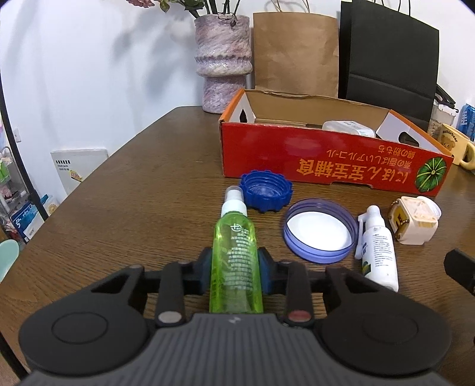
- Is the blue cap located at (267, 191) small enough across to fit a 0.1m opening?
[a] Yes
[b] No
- a
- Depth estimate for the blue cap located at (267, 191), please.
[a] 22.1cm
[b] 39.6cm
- a
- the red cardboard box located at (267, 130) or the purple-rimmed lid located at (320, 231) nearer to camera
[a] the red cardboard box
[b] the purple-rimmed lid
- b
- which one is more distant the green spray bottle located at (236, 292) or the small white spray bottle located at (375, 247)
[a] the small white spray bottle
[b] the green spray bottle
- a
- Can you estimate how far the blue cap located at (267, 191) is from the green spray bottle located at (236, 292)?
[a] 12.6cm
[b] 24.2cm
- a
